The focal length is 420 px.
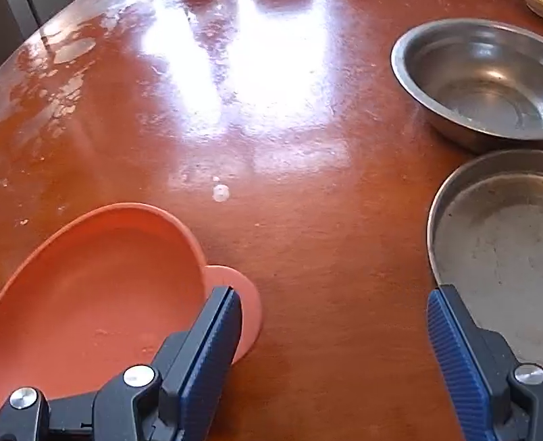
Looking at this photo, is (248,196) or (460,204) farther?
(248,196)

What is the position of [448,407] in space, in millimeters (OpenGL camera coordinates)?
(76, -87, -162)

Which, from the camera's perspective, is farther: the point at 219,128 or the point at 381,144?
the point at 219,128

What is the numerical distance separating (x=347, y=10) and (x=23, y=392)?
43.2cm

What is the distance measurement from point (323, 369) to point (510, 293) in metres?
0.103

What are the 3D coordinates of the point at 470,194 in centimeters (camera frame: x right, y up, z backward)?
(11.4, 1.4, -22.0)

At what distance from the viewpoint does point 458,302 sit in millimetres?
101

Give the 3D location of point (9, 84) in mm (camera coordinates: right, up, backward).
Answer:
(-348, 163, -440)

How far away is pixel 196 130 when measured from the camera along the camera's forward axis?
0.307 meters

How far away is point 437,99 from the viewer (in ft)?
0.918

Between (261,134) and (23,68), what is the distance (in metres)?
0.398

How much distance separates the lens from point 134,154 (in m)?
0.302

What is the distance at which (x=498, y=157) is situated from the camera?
0.213 meters

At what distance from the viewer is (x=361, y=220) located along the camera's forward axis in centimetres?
23.2

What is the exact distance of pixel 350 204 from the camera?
0.240 meters

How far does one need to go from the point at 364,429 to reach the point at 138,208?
15.4 cm

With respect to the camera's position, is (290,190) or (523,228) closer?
(523,228)

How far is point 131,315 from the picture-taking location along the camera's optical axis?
0.205 m

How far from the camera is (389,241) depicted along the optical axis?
221 mm

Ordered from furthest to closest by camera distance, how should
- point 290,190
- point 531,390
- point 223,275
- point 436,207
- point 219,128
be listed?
point 219,128 → point 290,190 → point 436,207 → point 223,275 → point 531,390

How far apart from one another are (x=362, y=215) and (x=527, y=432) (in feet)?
0.596

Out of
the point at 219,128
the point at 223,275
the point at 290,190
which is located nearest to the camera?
the point at 223,275

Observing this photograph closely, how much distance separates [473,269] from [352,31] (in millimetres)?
268
